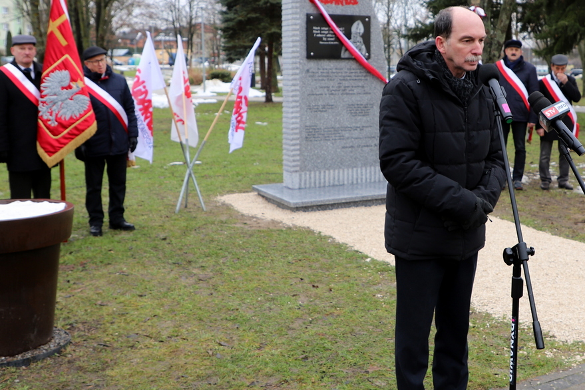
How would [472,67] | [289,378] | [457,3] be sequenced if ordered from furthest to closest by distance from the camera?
1. [457,3]
2. [289,378]
3. [472,67]

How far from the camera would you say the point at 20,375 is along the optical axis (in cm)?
446

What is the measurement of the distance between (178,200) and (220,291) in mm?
3827

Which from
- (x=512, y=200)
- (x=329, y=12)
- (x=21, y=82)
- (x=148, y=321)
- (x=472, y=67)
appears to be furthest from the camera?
(x=329, y=12)

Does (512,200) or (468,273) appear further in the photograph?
(468,273)

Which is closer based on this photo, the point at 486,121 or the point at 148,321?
the point at 486,121

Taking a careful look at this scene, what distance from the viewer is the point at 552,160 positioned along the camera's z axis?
13.9 meters

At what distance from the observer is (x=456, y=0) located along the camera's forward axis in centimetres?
2357

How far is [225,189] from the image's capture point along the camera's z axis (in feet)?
36.4

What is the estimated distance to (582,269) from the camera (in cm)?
631

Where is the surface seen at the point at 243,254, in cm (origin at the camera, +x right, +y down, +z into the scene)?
(-48, 60, 711)

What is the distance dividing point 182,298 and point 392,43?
48382 millimetres

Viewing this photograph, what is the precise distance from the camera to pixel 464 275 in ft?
10.7

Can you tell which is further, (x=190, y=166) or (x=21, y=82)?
(x=190, y=166)

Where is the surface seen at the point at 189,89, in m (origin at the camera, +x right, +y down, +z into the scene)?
(-1.42, -1.48, 9.69)

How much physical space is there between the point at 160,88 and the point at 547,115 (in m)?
7.28

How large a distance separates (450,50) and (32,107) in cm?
498

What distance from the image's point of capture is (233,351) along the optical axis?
183 inches

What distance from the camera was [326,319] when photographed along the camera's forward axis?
17.0 ft

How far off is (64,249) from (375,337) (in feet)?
12.7

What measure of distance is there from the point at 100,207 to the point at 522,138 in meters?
6.14

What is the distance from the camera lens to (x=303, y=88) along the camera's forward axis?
9.48 m

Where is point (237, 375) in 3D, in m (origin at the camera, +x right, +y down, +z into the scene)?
(-0.32, 1.09, 4.29)
